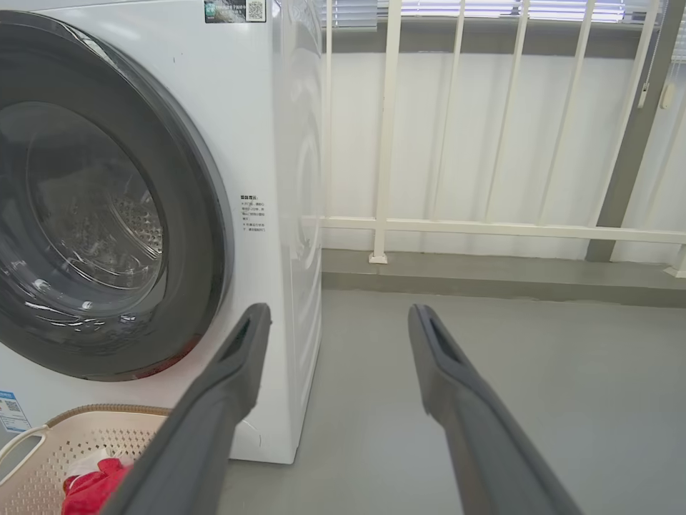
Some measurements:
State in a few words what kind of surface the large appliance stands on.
A smooth grey floor
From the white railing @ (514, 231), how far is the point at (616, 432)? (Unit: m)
Roughly 0.80 m.
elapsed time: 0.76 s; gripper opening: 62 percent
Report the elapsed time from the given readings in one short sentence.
The elapsed time is 0.76 s.
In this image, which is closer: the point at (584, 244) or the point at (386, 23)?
The point at (386, 23) is closer.
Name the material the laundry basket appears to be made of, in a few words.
Cream-coloured plastic
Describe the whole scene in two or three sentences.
A white front-loading washing machine with a dark round door stands on the left, with a basket holding something red in front of it. Behind and to the right, a white railing runs along a low grey ledge in front of a white wall, with blinds above. Two grey gripper fingers reach in from the bottom of the view.
